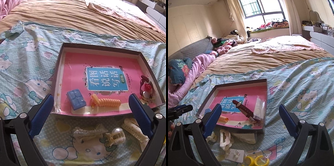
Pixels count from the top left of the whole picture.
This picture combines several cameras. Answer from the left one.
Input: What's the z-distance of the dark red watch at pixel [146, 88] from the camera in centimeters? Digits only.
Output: 28.8
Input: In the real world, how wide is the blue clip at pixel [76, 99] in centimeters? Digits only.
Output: 3.0
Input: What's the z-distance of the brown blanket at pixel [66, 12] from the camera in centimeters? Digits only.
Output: 59.9
